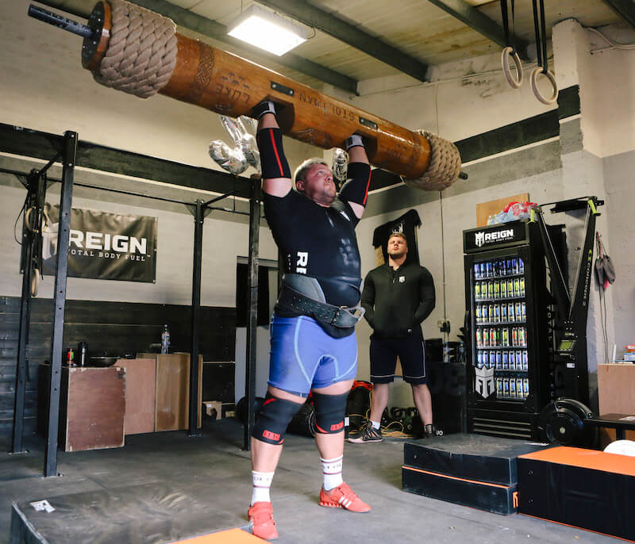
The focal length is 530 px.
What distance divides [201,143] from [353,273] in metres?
4.69

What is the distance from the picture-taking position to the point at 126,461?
13.0 feet

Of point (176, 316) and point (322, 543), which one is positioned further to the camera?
point (176, 316)

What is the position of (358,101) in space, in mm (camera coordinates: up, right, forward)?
(2267, 542, 6992)

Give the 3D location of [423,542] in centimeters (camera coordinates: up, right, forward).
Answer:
(-112, 44, 217)

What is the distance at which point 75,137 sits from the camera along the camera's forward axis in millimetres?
3697

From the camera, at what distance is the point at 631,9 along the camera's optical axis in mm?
4352

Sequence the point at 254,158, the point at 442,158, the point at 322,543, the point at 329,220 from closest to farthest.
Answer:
the point at 322,543 → the point at 329,220 → the point at 442,158 → the point at 254,158

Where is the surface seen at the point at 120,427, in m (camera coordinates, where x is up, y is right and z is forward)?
(-1.34, -1.70, 4.54)

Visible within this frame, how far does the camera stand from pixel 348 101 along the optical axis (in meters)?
7.15

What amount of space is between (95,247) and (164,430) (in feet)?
6.84

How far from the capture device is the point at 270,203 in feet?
7.98

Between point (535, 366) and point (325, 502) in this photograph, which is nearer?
point (325, 502)

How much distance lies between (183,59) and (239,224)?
15.5ft

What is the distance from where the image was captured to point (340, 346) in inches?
98.4

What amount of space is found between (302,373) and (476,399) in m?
2.78

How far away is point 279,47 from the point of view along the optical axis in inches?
209

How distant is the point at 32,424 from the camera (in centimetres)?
510

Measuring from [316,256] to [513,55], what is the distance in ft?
6.55

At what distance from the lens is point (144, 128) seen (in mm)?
6164

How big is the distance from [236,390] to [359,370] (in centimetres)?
157

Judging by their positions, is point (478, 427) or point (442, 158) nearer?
point (442, 158)

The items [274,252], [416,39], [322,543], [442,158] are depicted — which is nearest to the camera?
[322,543]
